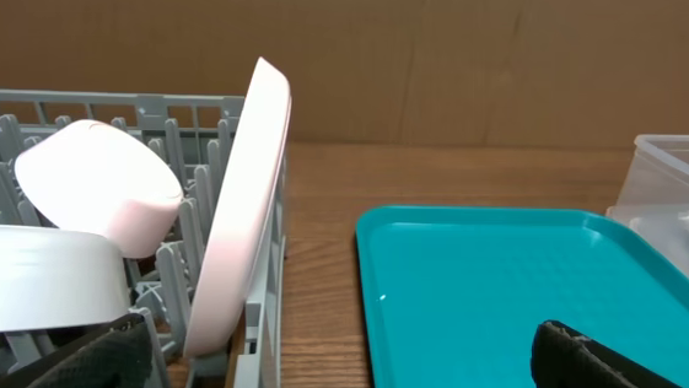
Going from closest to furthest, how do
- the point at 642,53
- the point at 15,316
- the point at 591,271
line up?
the point at 15,316
the point at 591,271
the point at 642,53

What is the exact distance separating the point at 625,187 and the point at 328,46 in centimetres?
40.0

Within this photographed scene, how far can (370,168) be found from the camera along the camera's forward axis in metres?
0.552

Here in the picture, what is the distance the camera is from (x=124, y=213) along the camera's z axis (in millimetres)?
274

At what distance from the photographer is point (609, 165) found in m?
0.621

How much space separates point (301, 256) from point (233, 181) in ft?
0.725

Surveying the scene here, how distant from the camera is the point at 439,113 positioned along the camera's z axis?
0.609m

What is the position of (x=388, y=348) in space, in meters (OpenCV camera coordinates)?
(0.032, 0.113, 0.291)

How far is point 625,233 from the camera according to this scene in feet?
1.399

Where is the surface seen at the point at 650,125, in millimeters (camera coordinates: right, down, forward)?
(512, -114, 663)

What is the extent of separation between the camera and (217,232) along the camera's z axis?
0.168 meters

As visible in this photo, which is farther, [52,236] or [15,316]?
[52,236]

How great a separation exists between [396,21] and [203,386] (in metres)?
0.478

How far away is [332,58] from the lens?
549 mm

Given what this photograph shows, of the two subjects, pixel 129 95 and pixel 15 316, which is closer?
pixel 15 316

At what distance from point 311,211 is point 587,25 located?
0.477 metres

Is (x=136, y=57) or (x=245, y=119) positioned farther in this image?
(x=136, y=57)

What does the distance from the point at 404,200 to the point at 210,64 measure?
12.50 inches

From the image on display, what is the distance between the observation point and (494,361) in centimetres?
28.8

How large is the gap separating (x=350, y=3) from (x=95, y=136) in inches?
14.15

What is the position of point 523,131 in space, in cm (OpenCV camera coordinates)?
(28.9, -10.0, 64.3)

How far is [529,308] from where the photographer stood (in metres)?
0.336

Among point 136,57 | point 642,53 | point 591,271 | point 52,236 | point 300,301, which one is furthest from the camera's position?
point 642,53
